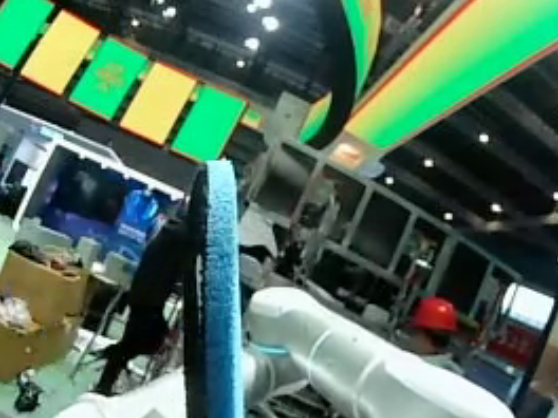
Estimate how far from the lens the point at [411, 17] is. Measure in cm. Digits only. 508
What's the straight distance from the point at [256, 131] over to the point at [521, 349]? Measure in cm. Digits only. 534
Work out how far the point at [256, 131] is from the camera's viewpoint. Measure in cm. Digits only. 735
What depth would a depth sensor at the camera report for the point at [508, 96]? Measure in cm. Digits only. 550
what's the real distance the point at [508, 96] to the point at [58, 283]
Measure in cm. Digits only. 580
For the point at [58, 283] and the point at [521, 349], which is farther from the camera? point at [521, 349]
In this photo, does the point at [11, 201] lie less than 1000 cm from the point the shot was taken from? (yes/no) yes
